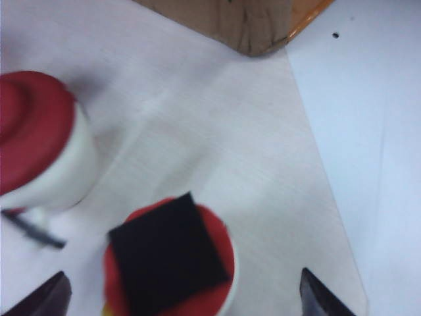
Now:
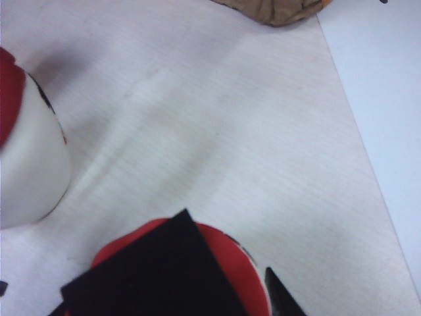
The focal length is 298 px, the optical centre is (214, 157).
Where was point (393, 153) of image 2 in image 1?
[337, 151]
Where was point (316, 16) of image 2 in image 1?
[283, 49]
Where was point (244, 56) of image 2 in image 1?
[229, 79]
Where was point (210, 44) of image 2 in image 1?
[202, 70]
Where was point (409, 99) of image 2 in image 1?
[351, 111]
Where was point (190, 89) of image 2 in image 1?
[187, 105]
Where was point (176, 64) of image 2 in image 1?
[176, 86]
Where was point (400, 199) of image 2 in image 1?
[342, 184]
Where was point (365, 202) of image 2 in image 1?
[316, 187]
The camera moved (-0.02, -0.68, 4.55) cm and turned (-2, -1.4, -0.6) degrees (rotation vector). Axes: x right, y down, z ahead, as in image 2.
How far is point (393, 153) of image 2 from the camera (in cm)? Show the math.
Same point in image 1: (337, 151)
Lens distortion: small
Corrected for the turn = (337, 151) rotated by (2, 1.4, 0.6) degrees = (346, 142)
Shift in x = 346 - 393 = -47 px
Pixels from centre = 346 - 214 = 132 px
Depth = (focal length × move right - pixels from centre × move ahead) / shift = (298 × (-0.02) - 132 × 4.55) / (-47) = (-5.96 - 600.6) / (-47) = -606.56 / (-47) = 12.9 cm
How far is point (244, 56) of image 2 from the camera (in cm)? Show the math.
Same point in image 1: (229, 79)
Lens distortion: small
Corrected for the turn = (229, 79) rotated by (2, 1.4, 0.6) degrees = (237, 68)
Shift in y = 68 - 56 = 12 px
Pixels from centre = 68 - 157 = -89 px
Depth = (focal length × move down - pixels from centre × move ahead) / shift = (298 × (-0.68) - (-89) × 4.55) / 12 = (-202.64 - (-404.95)) / 12 = 202.31 / 12 = 16.9 cm
